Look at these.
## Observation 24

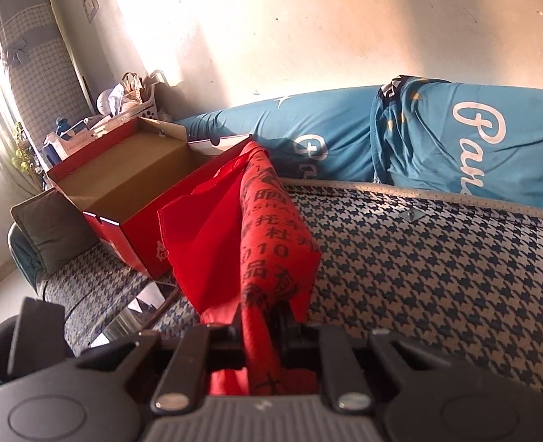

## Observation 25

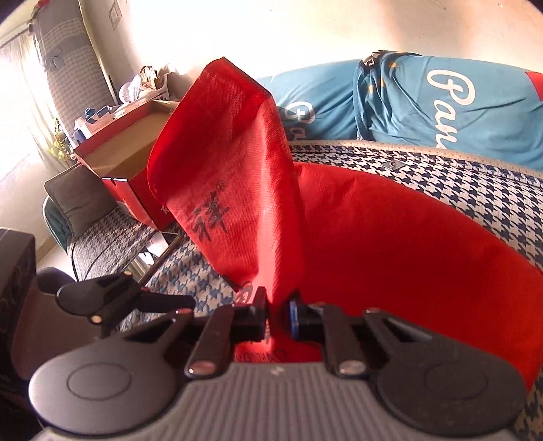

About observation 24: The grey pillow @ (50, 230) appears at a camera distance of 63.9 cm.
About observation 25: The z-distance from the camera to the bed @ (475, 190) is 25.7 cm.
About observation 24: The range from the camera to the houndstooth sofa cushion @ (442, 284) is 29.6 cm.
